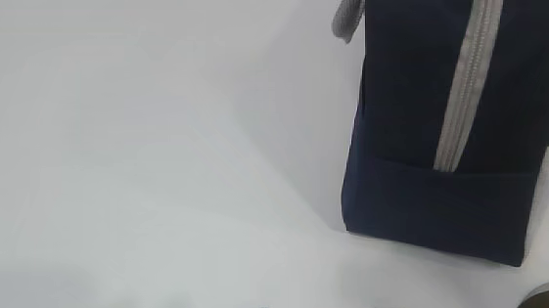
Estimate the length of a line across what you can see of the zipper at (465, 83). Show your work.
Physical span: about 1.5 cm
Opposite edges: (453, 81), (483, 88)
Span in pixels = sqrt((483 - 453)^2 + (88 - 81)^2) = 31 px
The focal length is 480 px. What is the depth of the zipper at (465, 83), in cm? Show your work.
Distance from the camera = focal length * physical span / span in pixels = 480 * 1.5 / 31 = 23.2 cm
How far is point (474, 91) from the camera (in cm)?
25.2
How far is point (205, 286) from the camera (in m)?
0.368
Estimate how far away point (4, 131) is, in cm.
47.2
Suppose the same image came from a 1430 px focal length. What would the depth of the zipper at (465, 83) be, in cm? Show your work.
Distance from the camera = focal length * physical span / span in pixels = 1430 * 1.5 / 31 = 69.2 cm
